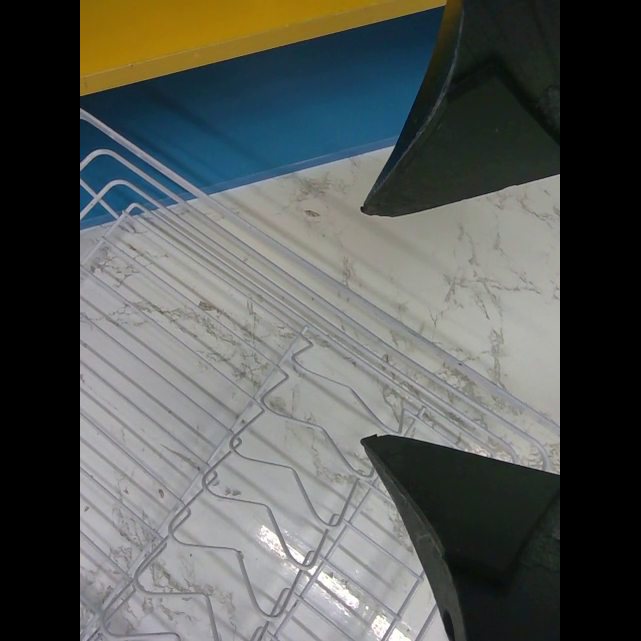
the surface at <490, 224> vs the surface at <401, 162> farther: the surface at <490, 224>
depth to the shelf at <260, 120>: 37.4cm
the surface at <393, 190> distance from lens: 12.2cm
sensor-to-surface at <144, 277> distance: 35.0cm
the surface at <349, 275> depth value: 34.7cm
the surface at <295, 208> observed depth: 36.3cm
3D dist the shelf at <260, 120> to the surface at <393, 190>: 30.6cm
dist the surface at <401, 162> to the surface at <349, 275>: 24.3cm
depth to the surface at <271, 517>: 30.1cm
